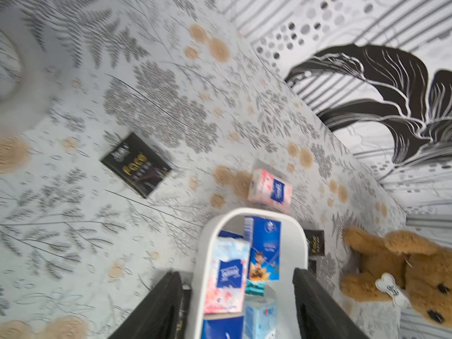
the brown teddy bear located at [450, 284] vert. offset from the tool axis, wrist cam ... 19.3 centimeters down
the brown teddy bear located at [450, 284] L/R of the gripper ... Right
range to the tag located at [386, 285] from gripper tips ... 43.6 centimeters
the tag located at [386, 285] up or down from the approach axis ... Down
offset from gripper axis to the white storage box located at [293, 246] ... 9.3 centimeters to the right, 14.4 centimeters down
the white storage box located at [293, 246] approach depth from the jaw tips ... 15.2 centimeters
